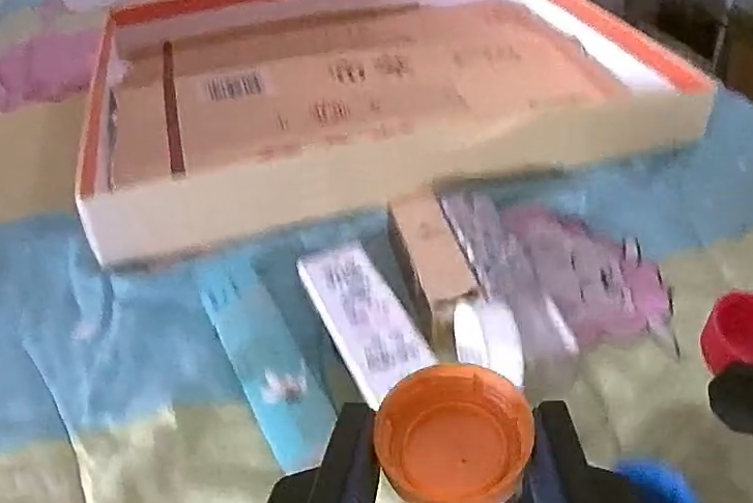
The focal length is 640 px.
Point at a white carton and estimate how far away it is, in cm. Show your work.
Location: (359, 320)
Edges: (332, 338), (397, 298)
Span in pixels = √((397 - 332)² + (338 - 298)²) = 76 px
Real span ≈ 2.5 cm
Distance = focal length · real span / span in pixels = 640 · 2.5 / 76 = 21.1 cm
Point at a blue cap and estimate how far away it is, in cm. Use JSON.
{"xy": [662, 490], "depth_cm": 15.9}
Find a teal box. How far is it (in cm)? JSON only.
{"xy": [256, 352], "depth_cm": 18.9}
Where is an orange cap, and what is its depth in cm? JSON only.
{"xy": [455, 443], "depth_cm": 11.5}
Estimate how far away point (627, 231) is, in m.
0.255
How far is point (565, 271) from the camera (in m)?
0.236
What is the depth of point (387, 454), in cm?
11.1
